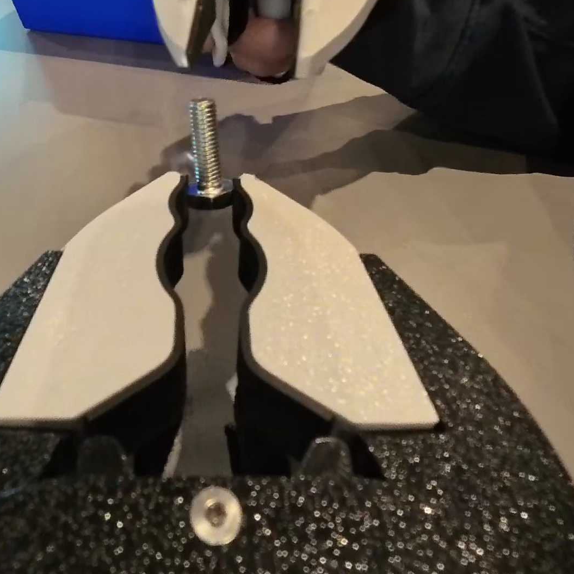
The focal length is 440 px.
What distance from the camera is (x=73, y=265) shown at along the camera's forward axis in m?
0.085

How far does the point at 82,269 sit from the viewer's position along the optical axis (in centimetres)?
8.5

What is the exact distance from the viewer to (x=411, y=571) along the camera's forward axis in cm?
5.5

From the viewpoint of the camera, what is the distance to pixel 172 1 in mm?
101

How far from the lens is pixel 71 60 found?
316 mm

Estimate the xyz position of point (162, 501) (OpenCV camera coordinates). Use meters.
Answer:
(-0.015, 0.024, 0.054)

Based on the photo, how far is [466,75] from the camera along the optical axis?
239 mm

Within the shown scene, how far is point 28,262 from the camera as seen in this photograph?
0.656 feet

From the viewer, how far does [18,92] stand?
0.284 metres

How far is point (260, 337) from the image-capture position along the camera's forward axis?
79 millimetres
